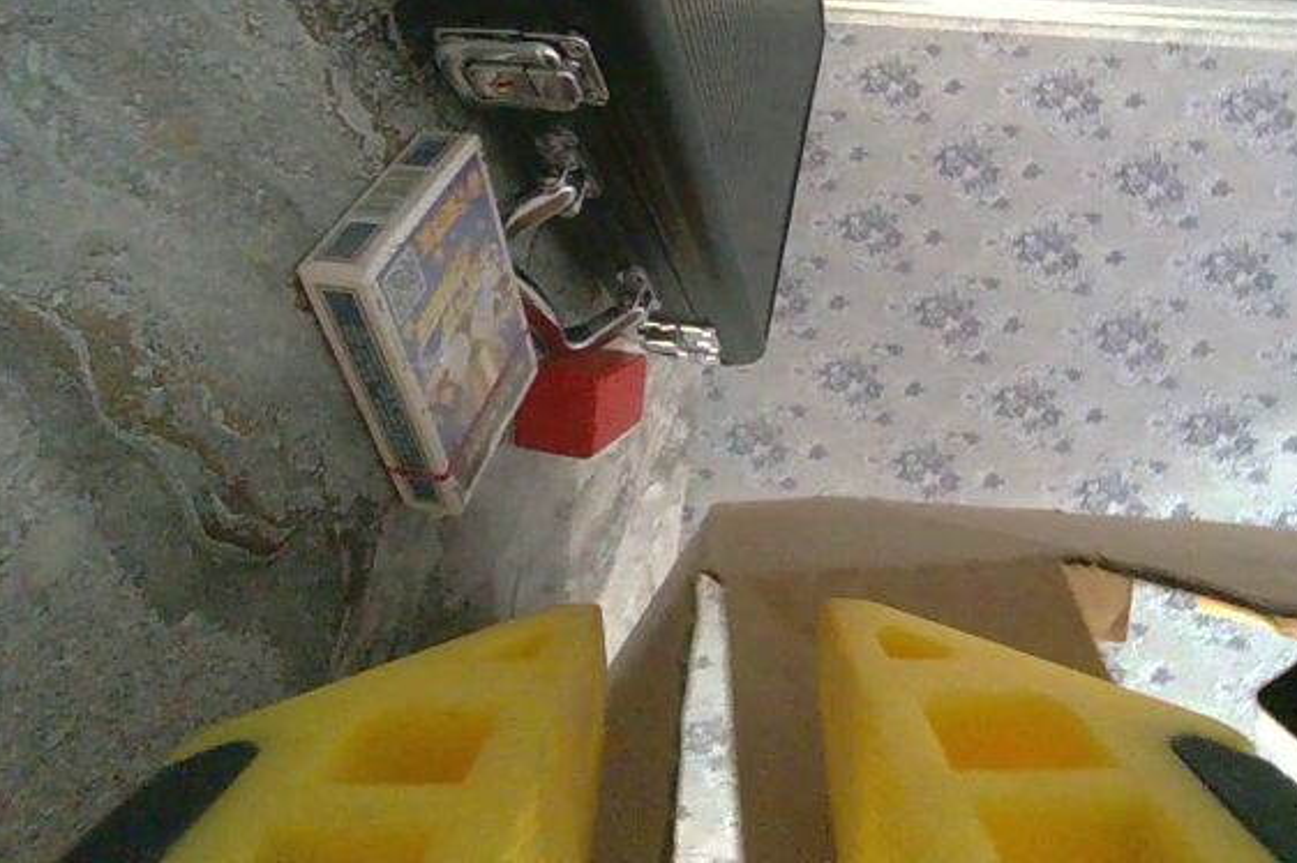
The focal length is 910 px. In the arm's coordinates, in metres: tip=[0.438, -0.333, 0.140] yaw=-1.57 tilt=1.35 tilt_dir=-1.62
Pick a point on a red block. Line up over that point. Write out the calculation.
Red block: at (582, 402)
Going straight down, the gripper lands: left of the image
Offset right in the image ≈ 0.188 m
Offset up in the image ≈ -0.107 m
Image right, in the arm's axes = (cos(yaw), sin(yaw)) = (cos(-1.57), sin(-1.57)) = (0.001, -1.000)
Image up, in the arm's axes = (-sin(yaw), cos(yaw)) = (1.000, 0.001)
Move = offset right × image right + offset up × image up = 0.188 × (0.001, -1.000) + (-0.107) × (1.000, 0.001) = (-0.107, -0.188) m
Target = tip + move = (0.438, -0.333) + (-0.107, -0.188) = (0.331, -0.521) m
Length of the move = √((-0.107)² + (-0.188)²) = 0.216 m
Lined up before the move (within 0.02 m)? 0.216 ≥ 0.02, so no
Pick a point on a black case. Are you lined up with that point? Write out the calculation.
Black case: at (695, 10)
Going straight down, the gripper lands: left of the image
Offset right in the image ≈ 0.180 m
Offset up in the image ≈ 0.031 m
Image right, in the arm's axes = (cos(yaw), sin(yaw)) = (cos(-1.57), sin(-1.57)) = (0.001, -1.000)
Image up, in the arm's axes = (-sin(yaw), cos(yaw)) = (1.000, 0.001)
Move = offset right × image right + offset up × image up = 0.180 × (0.001, -1.000) + 0.031 × (1.000, 0.001) = (0.031, -0.180) m
Target = tip + move = (0.438, -0.333) + (0.031, -0.180) = (0.469, -0.513) m
Length of the move = √(0.031² + (-0.180)²) = 0.183 m
Lined up (within 0.02 m)? 0.183 ≥ 0.02, so no
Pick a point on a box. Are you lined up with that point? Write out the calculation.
Box: at (409, 280)
Going straight down, the gripper lands: left of the image
Offset right in the image ≈ 0.107 m
Offset up in the image ≈ -0.020 m
Image right, in the arm's axes = (cos(yaw), sin(yaw)) = (cos(-1.57), sin(-1.57)) = (0.001, -1.000)
Image up, in the arm's axes = (-sin(yaw), cos(yaw)) = (1.000, 0.001)
Move = offset right × image right + offset up × image up = 0.107 × (0.001, -1.000) + (-0.020) × (1.000, 0.001) = (-0.020, -0.107) m
Target = tip + move = (0.438, -0.333) + (-0.020, -0.107) = (0.418, -0.440) m
Length of the move = √((-0.020)² + (-0.107)²) = 0.109 m
Lined up (within 0.02 m)? 0.109 ≥ 0.02, so no
